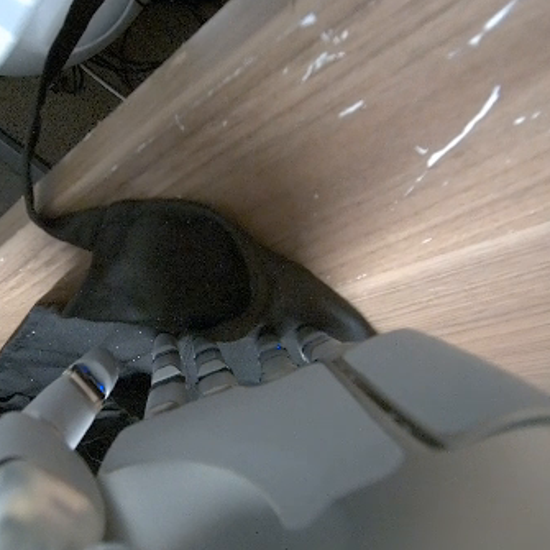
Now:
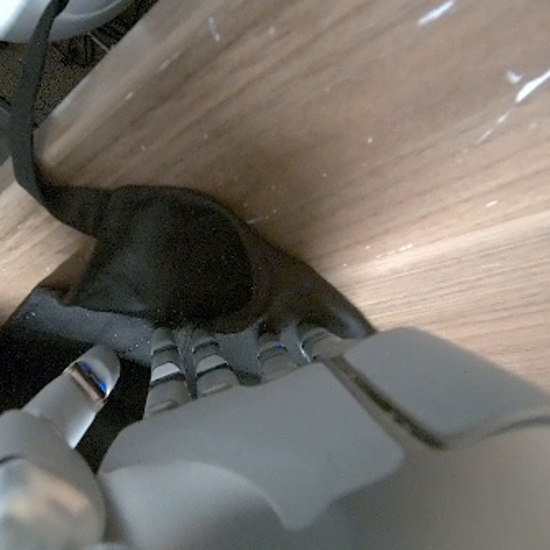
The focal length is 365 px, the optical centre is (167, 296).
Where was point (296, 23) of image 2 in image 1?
[244, 117]
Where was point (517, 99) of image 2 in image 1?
[428, 165]
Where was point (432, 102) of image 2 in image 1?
[361, 168]
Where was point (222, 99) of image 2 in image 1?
[191, 169]
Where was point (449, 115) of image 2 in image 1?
[376, 177]
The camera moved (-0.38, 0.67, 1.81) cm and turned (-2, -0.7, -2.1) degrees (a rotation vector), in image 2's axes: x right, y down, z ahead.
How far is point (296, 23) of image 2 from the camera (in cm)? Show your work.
Match in image 1: (244, 117)
Lens distortion: small, but non-square pixels can throw off triangulation
Estimated depth ≈ 7.7 cm
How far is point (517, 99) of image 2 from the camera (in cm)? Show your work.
Match in image 1: (428, 165)
Lens distortion: small, but non-square pixels can throw off triangulation
Estimated depth ≈ 8.6 cm
